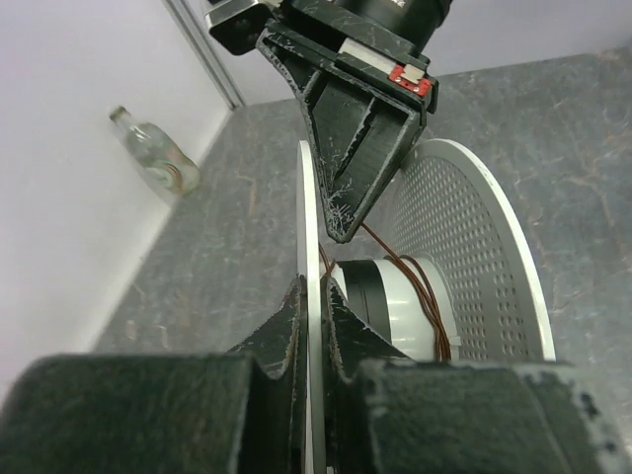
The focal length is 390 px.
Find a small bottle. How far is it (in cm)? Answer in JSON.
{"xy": [148, 143], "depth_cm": 60.9}
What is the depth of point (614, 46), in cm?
53.3
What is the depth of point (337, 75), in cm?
20.0
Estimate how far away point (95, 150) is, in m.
0.58
